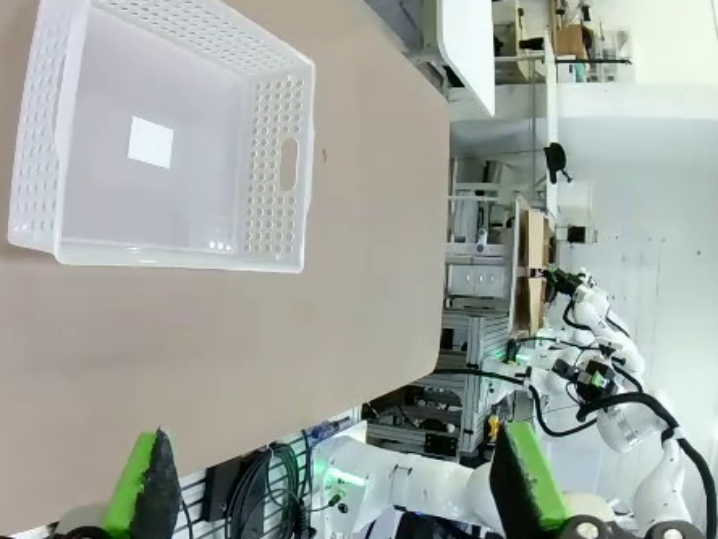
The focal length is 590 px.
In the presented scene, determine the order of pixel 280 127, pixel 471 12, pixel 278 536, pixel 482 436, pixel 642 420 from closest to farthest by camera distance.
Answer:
pixel 280 127
pixel 278 536
pixel 642 420
pixel 471 12
pixel 482 436

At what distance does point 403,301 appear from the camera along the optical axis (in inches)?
41.07

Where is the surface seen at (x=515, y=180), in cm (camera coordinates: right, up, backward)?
(131.7, 74.7, -477.8)

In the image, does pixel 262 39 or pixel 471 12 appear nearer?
pixel 262 39

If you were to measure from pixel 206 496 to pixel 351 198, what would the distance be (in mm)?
474

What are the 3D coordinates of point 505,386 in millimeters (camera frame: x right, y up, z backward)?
(710, -557, -2730)

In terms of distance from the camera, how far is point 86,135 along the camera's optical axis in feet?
1.330

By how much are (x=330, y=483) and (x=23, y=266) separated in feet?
2.766

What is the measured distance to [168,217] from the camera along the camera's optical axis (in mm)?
497

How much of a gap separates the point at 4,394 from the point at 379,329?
0.661 metres

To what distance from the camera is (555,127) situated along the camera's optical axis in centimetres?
380.9

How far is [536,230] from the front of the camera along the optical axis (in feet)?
7.884

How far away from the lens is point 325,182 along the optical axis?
75.1cm

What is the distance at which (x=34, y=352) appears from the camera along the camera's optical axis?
37.2 cm

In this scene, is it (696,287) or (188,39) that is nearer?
(188,39)

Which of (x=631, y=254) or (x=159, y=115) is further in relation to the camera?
(x=631, y=254)

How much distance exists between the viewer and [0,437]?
34.2 cm

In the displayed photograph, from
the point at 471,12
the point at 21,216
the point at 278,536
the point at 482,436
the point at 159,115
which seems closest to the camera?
the point at 21,216

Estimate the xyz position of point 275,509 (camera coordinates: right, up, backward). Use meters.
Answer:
(-0.141, -0.416, -0.951)

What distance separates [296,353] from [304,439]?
1.279ft

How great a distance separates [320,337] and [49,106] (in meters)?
0.502

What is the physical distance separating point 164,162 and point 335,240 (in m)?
0.335

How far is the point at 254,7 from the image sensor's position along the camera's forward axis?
58.3cm
